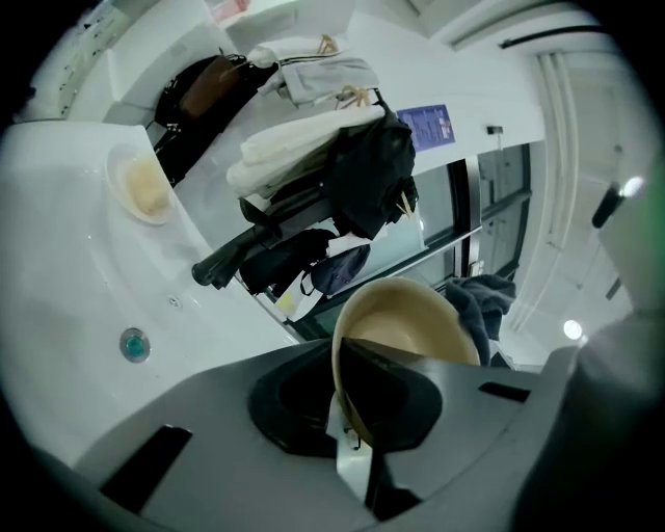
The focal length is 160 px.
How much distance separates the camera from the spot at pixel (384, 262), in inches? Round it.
Roughly 67 in

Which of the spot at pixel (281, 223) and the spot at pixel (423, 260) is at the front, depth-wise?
The spot at pixel (281, 223)

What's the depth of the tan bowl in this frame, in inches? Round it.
Roughly 5 in

